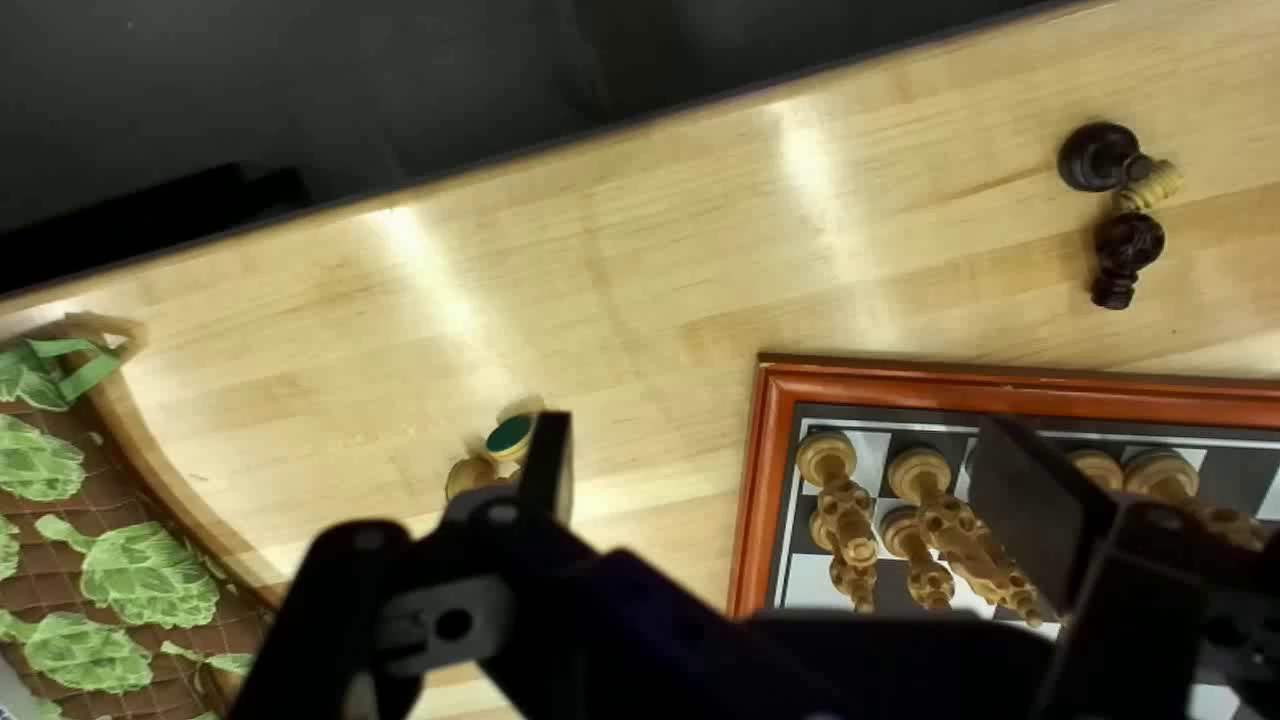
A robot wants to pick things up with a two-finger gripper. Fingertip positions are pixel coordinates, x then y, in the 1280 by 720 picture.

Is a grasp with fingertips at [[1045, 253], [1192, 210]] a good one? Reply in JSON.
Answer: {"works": true}

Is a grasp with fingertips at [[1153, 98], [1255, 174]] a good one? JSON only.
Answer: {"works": false, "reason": "misses"}

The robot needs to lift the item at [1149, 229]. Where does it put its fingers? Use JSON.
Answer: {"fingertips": [[1065, 231], [1199, 183]]}

